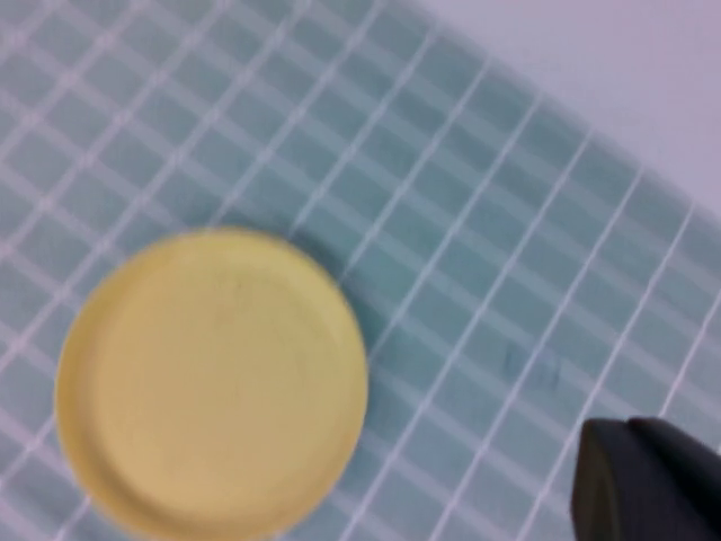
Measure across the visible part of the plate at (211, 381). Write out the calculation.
Physical size ≈ 19.5 cm
Edge pixels: (55, 384), (366, 384)
Size in pixels = 366 − 55 = 311 px
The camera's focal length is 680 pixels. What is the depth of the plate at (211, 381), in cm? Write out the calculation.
Depth = focal length × physical size / size in pixels = 680 × 19.5 / 311 = 42.6 cm
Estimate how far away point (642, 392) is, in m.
0.500
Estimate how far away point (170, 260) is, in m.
0.458
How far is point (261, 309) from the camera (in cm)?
46.2
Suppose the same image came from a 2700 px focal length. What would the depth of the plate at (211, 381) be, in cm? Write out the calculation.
Depth = focal length × physical size / size in pixels = 2700 × 19.5 / 311 = 169.3 cm
